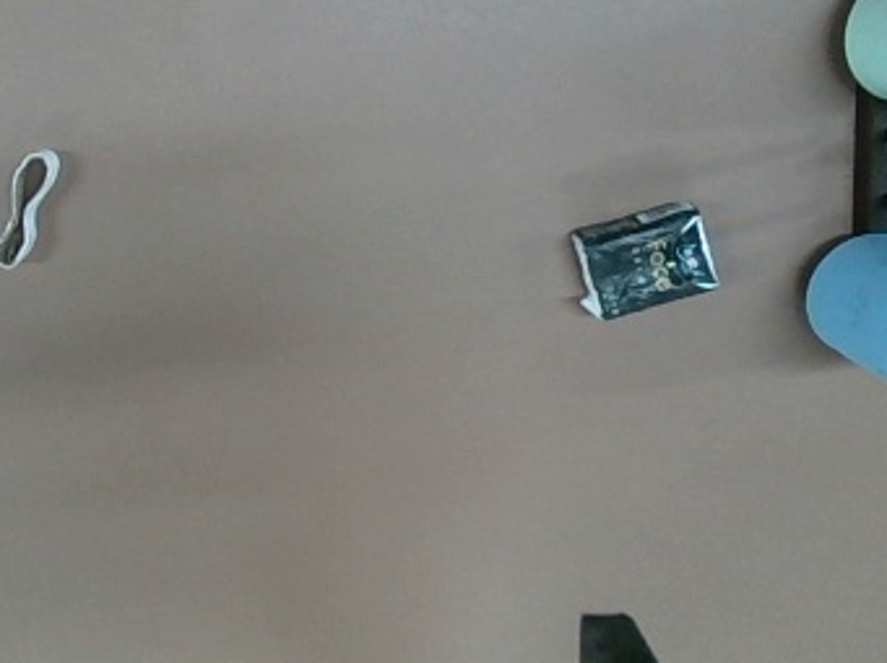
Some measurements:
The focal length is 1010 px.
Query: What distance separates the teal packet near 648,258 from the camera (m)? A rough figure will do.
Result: 0.60
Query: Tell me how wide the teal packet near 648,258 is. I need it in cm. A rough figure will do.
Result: 8
